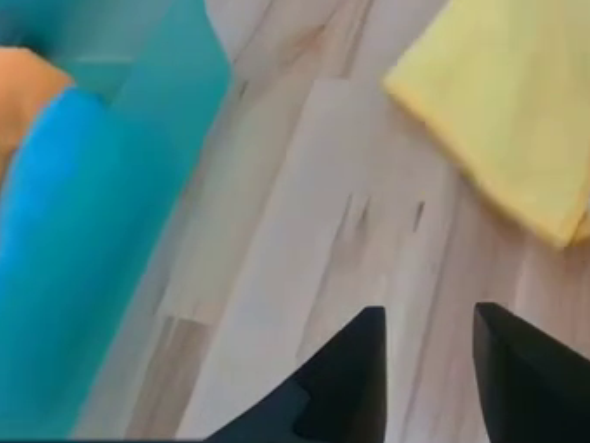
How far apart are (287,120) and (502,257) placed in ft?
0.468

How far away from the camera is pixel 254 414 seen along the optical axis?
0.066 meters

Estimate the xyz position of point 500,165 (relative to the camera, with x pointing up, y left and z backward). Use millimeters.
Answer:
(24, -90, -235)

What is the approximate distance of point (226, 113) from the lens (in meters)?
0.333

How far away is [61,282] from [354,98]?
167 millimetres

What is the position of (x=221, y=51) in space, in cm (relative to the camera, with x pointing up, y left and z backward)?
(9.6, 4.0, -32.9)

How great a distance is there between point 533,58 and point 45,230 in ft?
0.755

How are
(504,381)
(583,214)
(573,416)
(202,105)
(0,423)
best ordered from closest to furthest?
(573,416), (504,381), (583,214), (0,423), (202,105)

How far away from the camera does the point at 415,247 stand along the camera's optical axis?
24.6 cm

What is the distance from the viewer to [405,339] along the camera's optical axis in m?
0.229

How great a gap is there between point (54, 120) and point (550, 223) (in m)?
0.240

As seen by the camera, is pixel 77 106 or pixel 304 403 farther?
pixel 77 106

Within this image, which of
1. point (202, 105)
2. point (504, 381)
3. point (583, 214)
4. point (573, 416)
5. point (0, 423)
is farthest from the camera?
point (202, 105)

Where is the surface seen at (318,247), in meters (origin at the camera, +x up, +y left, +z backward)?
(-0.012, -0.012, -0.266)

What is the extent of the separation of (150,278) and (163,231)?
0.026 m

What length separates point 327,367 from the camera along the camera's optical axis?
77 mm

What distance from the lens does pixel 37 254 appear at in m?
0.252

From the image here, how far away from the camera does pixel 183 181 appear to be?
31.7cm

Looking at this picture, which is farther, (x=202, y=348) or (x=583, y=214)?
(x=202, y=348)

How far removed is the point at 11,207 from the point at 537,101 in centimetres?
24.4

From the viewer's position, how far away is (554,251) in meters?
0.220

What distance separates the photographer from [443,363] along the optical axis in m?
0.217
